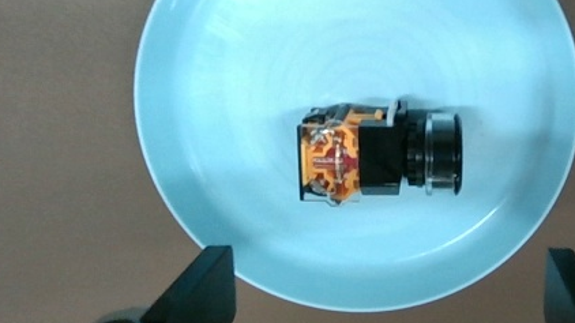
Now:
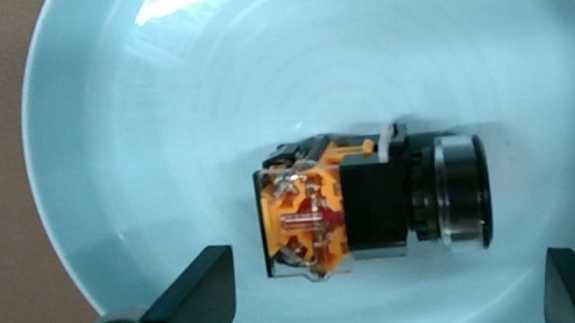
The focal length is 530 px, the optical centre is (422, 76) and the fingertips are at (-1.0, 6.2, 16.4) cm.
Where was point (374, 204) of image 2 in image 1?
[380, 156]
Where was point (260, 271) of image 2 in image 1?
[294, 196]
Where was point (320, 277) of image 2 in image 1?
[337, 204]
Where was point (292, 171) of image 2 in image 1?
[324, 126]
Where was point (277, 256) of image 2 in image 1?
[307, 186]
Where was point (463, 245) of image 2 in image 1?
[440, 191]
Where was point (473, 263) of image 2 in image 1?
[447, 207]
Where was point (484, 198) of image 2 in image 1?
[457, 158]
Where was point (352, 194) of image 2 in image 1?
[365, 147]
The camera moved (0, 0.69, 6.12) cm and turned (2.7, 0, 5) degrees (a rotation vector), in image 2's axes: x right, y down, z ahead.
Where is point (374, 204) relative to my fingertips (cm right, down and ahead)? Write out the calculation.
Match in image 1: (380, 156)
Lens distortion: small
Without the rotation = (380, 156) rotated by (-2.7, 0, -5) degrees = (388, 185)
Parallax in y = 185 - 204 = -19 px
Pixels from centre = 185 - 76 = 109 px
Depth = (focal length * move down - pixels from centre * move ahead) / parallax = (530 * 0.69 - 109 * 6.12) / (-19) = (365.7 - 667.08) / (-19) = -301.38 / (-19) = 15.9 cm
Right of the camera = (x - centre x) * depth / focal length = (374 - 422) * 15.9 / 530 = -1.4 cm
Down from the camera = (y - centre y) * depth / focal length = (204 - 76) * 15.9 / 530 = 3.8 cm
Offset = (right, down, depth) - fingertips = (-1.4, 3.8, 15.9) - (-1.0, 6.2, 16.4) = (-0.4, -2.4, -0.5) cm
Between the fingers? no
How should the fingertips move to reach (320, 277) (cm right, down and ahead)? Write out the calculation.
Match in image 1: (337, 204)
Lens distortion: small
Without the rotation = (337, 204) rotated by (-2.7, 0, -5) degrees = (349, 238)
Parallax in y = 238 - 277 = -39 px
Pixels from centre = 238 - 76 = 162 px
Depth = (focal length * move down - pixels from centre * move ahead) / parallax = (530 * 0.69 - 162 * 6.12) / (-39) = (365.7 - 991.44) / (-39) = -625.74 / (-39) = 16.0 cm
Right of the camera = (x - centre x) * depth / focal length = (320 - 422) * 16.0 / 530 = -3.1 cm
Down from the camera = (y - centre y) * depth / focal length = (277 - 76) * 16.0 / 530 = 6.1 cm
Offset = (right, down, depth) - fingertips = (-3.1, 6.1, 16.0) - (-1.0, 6.2, 16.4) = (-2.1, -0.1, -0.4) cm
Between the fingers? maybe
